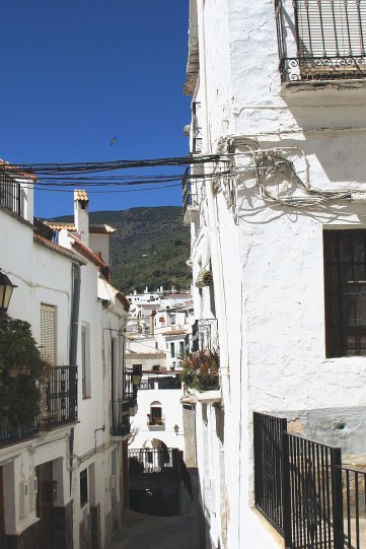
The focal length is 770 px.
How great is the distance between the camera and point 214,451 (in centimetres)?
1243

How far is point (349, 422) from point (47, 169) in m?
4.04

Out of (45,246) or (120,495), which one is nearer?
(45,246)

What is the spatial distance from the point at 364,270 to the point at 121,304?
1469 cm

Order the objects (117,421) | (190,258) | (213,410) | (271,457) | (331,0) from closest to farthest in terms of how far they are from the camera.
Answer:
(271,457)
(331,0)
(213,410)
(190,258)
(117,421)

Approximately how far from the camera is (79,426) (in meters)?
16.0

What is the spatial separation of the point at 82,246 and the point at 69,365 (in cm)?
369

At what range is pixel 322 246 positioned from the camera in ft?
26.8

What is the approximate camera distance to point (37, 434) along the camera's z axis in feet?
38.1

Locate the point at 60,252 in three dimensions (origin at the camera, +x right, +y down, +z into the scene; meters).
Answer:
(-2.33, -0.42, 14.61)

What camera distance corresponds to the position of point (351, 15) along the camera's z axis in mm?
8447

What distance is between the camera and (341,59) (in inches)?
322

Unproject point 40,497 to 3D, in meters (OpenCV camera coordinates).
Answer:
(-2.59, 4.04, 13.92)

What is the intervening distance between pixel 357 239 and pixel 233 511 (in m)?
3.57

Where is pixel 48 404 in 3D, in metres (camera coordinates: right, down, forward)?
(-2.22, 2.14, 12.64)

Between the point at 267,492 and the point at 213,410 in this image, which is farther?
the point at 213,410

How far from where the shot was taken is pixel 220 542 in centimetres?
1167

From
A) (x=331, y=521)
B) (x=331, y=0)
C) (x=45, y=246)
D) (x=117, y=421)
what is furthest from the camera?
(x=117, y=421)

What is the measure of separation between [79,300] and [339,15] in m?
9.26

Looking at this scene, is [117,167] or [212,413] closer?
[117,167]

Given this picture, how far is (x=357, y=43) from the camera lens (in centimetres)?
842

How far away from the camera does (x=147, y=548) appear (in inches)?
781

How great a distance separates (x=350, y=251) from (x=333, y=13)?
2587mm
